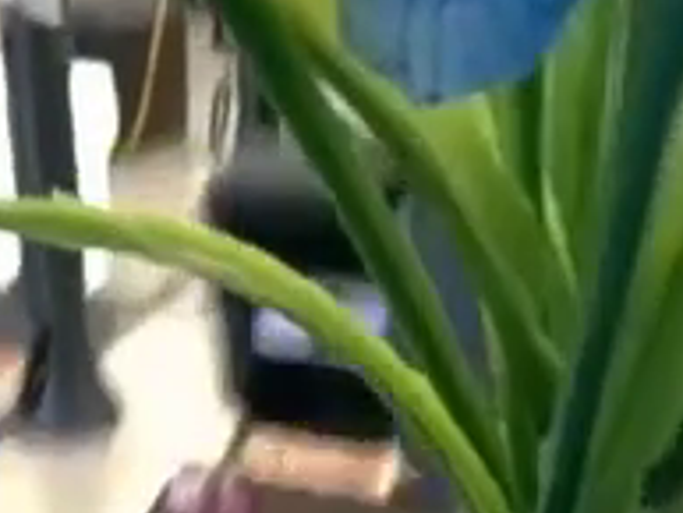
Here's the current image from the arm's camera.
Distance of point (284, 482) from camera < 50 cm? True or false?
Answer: false
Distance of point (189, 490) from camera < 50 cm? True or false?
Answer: false
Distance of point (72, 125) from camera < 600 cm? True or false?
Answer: true
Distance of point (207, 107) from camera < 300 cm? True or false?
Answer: false
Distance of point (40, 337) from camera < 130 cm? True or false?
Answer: false
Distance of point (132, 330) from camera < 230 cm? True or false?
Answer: false
